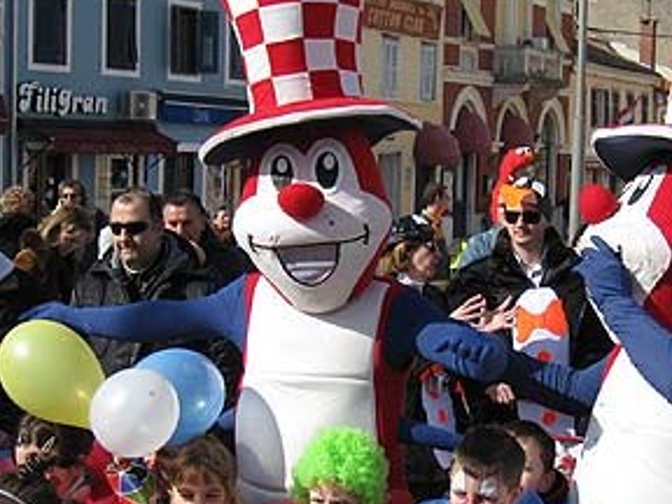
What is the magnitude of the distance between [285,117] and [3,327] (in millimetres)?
1890

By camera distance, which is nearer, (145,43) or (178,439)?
(178,439)

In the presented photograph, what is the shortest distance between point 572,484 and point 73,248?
3969 mm

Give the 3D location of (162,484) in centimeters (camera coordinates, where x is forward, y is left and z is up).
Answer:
(420, 47, -64)

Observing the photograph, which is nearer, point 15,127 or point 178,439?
point 178,439

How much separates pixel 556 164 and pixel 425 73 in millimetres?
8115

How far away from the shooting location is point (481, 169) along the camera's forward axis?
34840 millimetres

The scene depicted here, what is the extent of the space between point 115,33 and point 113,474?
20.2m

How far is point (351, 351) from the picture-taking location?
4301 mm

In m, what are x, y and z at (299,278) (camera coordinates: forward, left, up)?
(4.30, 0.10, -0.08)

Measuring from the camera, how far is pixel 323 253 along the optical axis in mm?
4298

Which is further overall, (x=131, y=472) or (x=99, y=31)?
(x=99, y=31)

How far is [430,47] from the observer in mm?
32891

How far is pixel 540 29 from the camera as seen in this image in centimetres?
3832

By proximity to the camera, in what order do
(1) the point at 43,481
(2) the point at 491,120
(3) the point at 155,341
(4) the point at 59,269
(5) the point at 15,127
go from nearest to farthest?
(1) the point at 43,481
(3) the point at 155,341
(4) the point at 59,269
(5) the point at 15,127
(2) the point at 491,120

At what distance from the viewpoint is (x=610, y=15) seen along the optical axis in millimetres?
54004

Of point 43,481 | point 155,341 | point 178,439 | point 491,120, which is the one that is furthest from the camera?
point 491,120

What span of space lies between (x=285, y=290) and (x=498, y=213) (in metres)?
1.62

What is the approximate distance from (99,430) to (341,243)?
0.85 meters

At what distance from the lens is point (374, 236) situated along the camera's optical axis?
173 inches

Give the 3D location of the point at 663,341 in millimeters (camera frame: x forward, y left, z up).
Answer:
(3743, -809, -221)

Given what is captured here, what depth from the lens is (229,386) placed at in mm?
4964

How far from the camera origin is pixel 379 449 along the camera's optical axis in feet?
13.2
